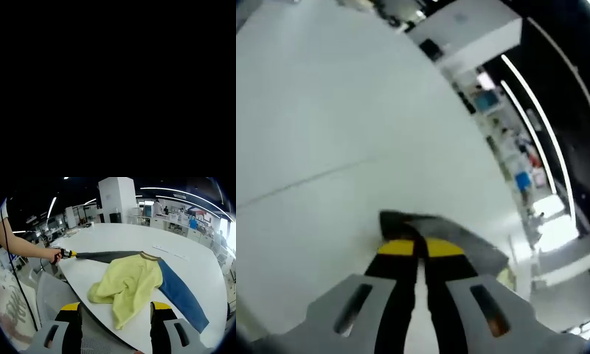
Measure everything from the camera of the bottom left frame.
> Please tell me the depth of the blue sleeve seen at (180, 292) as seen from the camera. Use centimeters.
26.4
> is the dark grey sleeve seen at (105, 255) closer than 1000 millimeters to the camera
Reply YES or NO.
YES
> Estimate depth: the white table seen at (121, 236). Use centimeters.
79.8
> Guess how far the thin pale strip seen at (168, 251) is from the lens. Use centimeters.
51.1
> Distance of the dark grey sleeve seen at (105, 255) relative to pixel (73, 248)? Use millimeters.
401
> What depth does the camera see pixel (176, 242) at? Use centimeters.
62.9
